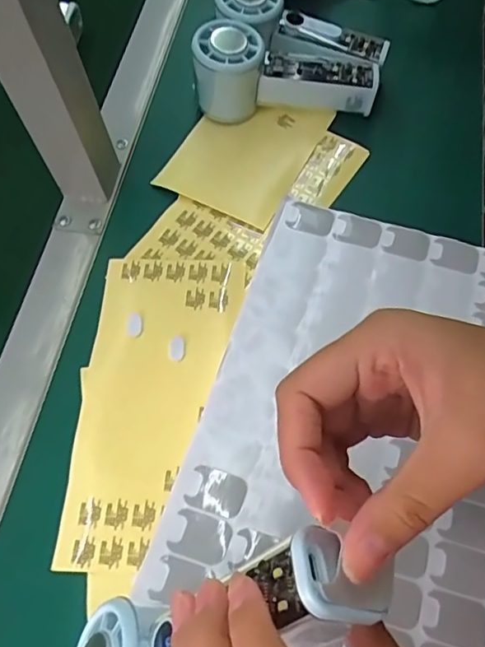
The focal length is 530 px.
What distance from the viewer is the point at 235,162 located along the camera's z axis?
458 millimetres

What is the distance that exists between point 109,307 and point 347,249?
179 millimetres

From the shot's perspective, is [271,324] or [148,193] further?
[148,193]

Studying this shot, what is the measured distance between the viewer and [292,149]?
46.3 centimetres

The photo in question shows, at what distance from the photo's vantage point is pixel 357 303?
37.2cm

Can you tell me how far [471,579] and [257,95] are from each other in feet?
1.292

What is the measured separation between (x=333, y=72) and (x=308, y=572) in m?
0.403

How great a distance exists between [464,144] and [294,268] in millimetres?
403

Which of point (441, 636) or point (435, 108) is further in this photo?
point (435, 108)

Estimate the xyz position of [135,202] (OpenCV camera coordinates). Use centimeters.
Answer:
(-8.5, -9.6, 43.6)

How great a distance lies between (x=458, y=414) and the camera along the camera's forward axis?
0.171 meters

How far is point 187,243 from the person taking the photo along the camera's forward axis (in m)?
0.420

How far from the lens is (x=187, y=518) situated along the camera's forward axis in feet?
1.009

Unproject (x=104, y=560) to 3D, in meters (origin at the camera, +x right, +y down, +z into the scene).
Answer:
(-0.083, 0.143, 0.320)

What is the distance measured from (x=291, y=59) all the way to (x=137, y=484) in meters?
0.350

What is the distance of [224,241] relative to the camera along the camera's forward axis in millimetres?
419

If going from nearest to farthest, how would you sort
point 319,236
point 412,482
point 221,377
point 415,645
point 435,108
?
point 412,482
point 415,645
point 221,377
point 319,236
point 435,108

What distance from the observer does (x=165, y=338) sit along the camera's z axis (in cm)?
38.3

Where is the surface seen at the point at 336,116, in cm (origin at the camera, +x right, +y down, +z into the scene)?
(8.3, -18.3, 47.1)

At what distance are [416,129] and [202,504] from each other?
52.3cm

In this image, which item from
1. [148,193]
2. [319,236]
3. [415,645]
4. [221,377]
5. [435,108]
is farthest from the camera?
[435,108]

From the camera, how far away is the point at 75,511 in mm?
336
